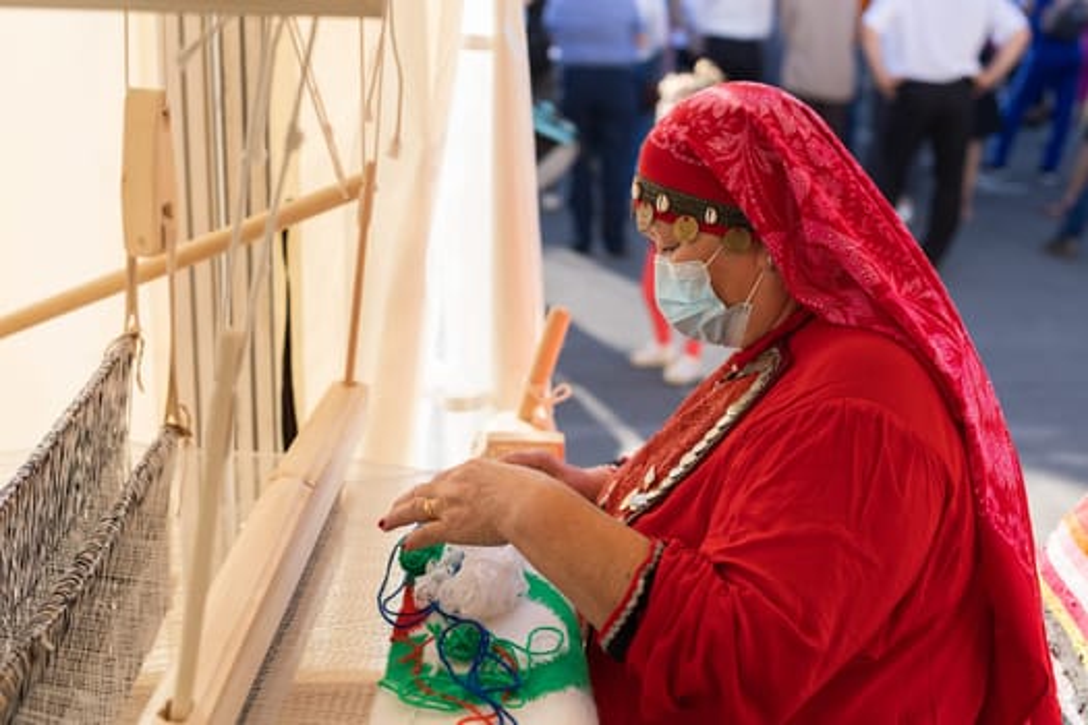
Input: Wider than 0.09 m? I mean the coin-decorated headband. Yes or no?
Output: No
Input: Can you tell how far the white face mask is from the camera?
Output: 2.23 m
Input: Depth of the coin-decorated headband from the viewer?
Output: 2.19 m
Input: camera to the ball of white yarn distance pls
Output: 2.15 m
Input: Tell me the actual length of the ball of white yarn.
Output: 0.11 m
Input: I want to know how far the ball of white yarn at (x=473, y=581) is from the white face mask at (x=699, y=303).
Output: 0.37 m
